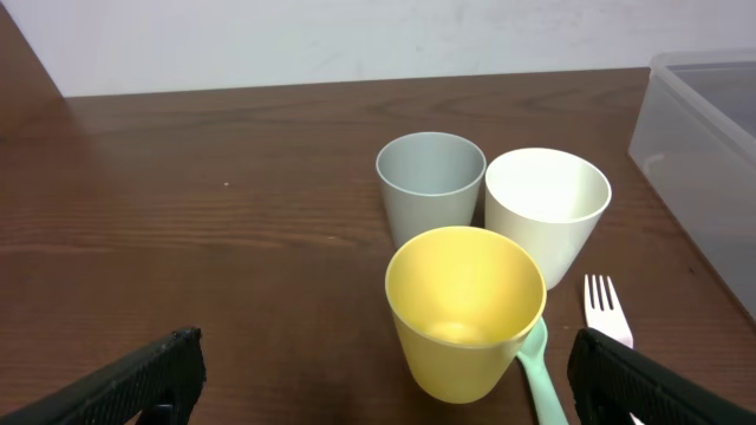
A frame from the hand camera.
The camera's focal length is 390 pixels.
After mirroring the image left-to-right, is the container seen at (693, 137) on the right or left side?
left
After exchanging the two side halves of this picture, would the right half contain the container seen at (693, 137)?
no
